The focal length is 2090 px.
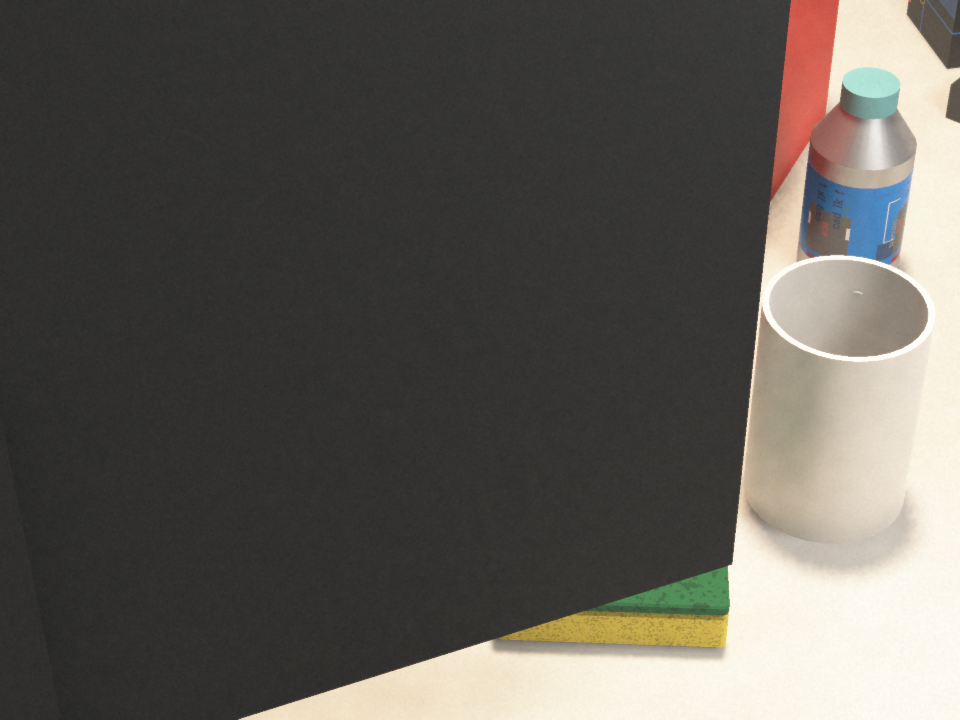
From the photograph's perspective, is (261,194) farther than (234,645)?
No

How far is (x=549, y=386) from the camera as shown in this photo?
758mm

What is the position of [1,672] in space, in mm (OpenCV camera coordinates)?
(-160, 104, 698)

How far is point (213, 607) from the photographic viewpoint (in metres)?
0.76

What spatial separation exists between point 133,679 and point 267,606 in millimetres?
55

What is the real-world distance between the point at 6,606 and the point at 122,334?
0.10 meters

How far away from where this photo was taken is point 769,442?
3.193ft

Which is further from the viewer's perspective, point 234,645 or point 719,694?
point 719,694

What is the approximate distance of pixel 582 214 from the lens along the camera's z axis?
2.342 feet

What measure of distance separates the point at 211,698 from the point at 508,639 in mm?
193

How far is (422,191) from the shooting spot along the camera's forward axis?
68.1 centimetres

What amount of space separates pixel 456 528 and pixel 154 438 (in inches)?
5.36

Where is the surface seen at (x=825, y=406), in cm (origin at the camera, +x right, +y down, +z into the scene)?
(15.5, 2.1, 93.8)

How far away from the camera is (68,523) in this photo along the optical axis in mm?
706

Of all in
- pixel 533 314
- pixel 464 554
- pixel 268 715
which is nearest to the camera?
pixel 533 314

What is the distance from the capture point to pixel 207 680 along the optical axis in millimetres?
779

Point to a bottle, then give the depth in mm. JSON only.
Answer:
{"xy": [859, 173], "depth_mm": 1089}

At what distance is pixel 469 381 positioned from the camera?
2.428 feet
